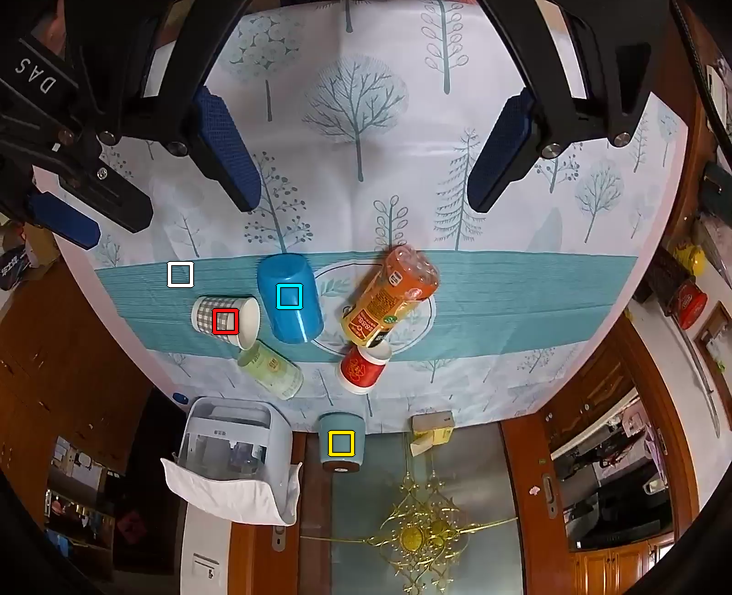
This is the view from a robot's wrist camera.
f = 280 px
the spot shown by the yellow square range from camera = 22.0 inches
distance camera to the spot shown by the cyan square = 12.0 inches
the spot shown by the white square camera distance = 13.6 inches
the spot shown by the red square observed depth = 12.9 inches
